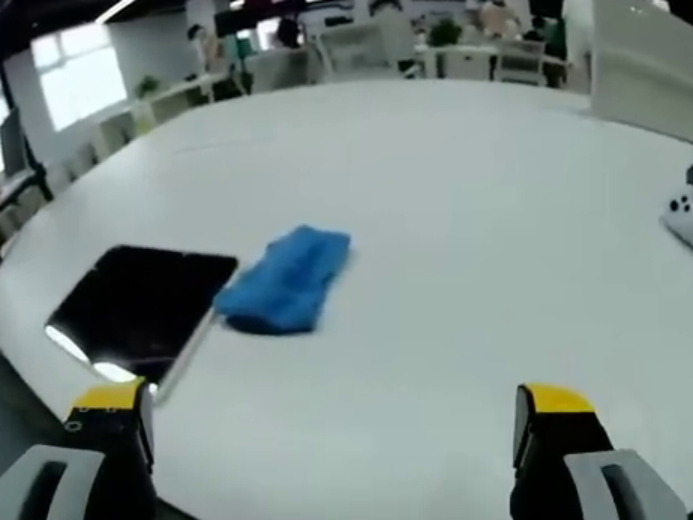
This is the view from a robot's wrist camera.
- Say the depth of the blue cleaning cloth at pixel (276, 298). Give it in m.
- 0.226 meters
